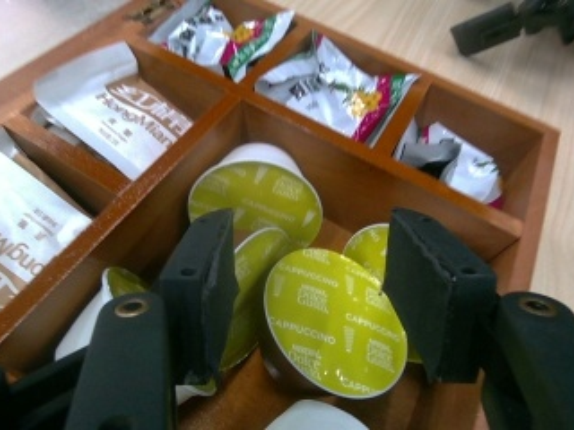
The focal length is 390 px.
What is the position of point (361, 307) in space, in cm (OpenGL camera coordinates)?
(2.6, -3.2, -13.5)

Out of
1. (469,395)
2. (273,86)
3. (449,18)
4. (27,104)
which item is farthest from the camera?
(449,18)

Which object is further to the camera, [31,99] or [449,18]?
[449,18]

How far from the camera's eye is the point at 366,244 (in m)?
0.15

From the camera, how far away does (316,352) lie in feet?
0.38

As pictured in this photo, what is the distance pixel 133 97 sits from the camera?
0.547ft

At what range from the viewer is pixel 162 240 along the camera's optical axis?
0.15m

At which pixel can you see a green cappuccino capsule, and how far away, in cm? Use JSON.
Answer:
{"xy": [334, 323], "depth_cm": 12.5}

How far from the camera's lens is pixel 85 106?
15.2 cm

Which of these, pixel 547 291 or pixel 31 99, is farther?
pixel 547 291

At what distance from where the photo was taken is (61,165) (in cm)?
13.5

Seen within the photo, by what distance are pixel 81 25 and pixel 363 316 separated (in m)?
0.25

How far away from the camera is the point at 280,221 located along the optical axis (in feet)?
0.50

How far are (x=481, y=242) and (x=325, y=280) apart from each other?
0.06 metres

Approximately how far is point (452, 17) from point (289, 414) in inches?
12.92

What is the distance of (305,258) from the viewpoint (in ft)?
0.46

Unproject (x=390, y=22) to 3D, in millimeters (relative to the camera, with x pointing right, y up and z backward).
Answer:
(80, 150, -304)

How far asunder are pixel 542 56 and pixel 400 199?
9.41 inches
